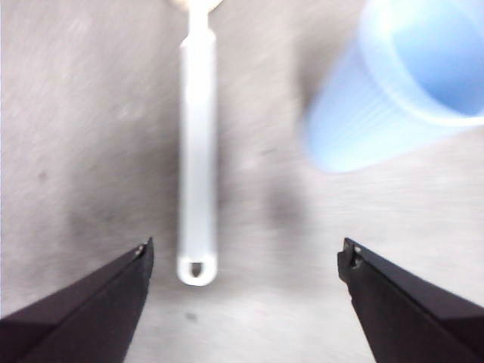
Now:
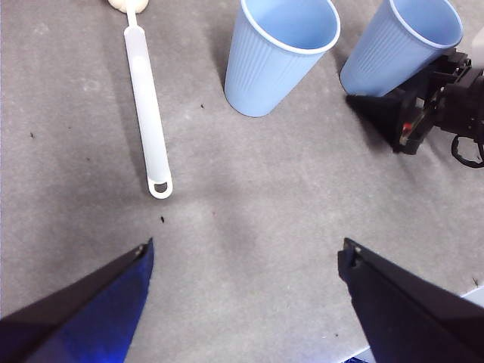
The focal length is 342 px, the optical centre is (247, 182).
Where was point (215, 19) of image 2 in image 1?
[307, 25]
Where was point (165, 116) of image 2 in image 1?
[220, 162]
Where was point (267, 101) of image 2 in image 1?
[364, 165]
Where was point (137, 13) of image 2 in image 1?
[208, 12]
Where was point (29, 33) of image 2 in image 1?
[63, 27]
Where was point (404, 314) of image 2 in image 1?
on the gripper
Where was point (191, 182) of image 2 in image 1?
[239, 263]
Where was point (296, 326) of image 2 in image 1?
out of view
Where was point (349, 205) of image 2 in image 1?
hidden
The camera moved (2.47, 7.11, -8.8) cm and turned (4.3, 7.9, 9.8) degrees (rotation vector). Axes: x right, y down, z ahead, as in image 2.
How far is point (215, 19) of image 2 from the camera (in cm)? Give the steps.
Match in image 1: (307, 25)
Lens distortion: small
Corrected for the turn = (307, 25) rotated by (-4.3, -7.9, -9.8) degrees = (234, 53)
Shift in y = 53 - 19 = 34 px
Pixels from centre = 53 - 182 = -129 px
Depth = (focal length * move down - pixels from centre * move ahead) / shift = (342 * 7.11 - (-129) * (-8.8)) / 34 = (2431.62 - 1135.2) / 34 = 1296.42 / 34 = 38.1 cm
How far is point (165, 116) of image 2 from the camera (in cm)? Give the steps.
Match in image 1: (220, 162)
Lens distortion: small
Corrected for the turn = (220, 162) rotated by (-4.3, -7.9, -9.8) degrees = (171, 197)
Shift in y = 197 - 116 = 81 px
Pixels from centre = 197 - 182 = 15 px
Depth = (focal length * move down - pixels from centre * move ahead) / shift = (342 * 7.11 - 15 * (-8.8)) / 81 = (2431.62 - (-132)) / 81 = 2563.62 / 81 = 31.6 cm
